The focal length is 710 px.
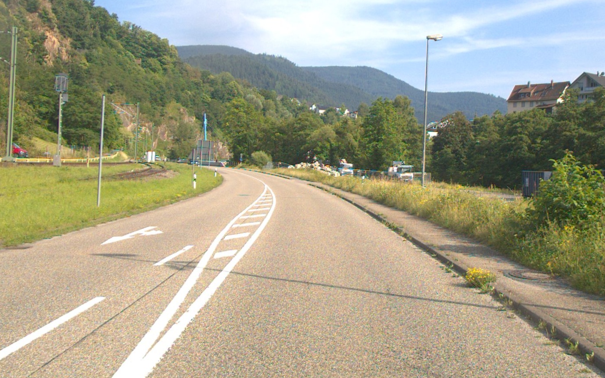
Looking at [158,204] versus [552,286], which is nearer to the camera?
[552,286]

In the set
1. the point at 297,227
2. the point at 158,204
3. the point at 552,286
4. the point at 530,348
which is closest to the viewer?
the point at 530,348

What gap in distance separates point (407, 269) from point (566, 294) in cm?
308

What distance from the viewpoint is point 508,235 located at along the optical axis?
1334 cm

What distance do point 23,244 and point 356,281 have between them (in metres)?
8.06

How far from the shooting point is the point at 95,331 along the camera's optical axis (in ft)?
22.4

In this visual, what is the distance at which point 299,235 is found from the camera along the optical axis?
1731cm

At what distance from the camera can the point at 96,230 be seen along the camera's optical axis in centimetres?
1822

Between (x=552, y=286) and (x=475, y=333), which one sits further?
(x=552, y=286)

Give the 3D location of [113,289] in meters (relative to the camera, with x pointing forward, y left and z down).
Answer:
(9.14, 2.39, 1.22)

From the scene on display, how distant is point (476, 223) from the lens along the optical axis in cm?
1607

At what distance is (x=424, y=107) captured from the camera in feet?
117

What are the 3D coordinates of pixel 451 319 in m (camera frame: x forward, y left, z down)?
(7.53, -1.59, 1.33)

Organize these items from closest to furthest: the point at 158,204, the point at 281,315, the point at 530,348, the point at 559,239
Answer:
the point at 530,348 → the point at 281,315 → the point at 559,239 → the point at 158,204

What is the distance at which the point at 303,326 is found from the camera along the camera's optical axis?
7.18 metres

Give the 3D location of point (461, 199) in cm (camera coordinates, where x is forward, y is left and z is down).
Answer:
(2104, -480, 30)

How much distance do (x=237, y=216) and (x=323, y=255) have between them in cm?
1167

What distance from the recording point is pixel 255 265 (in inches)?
450

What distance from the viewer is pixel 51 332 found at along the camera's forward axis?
6784 millimetres

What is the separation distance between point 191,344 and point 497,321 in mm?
3192

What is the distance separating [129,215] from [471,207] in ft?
39.5

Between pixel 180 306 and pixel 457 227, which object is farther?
pixel 457 227

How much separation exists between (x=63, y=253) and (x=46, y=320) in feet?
20.0
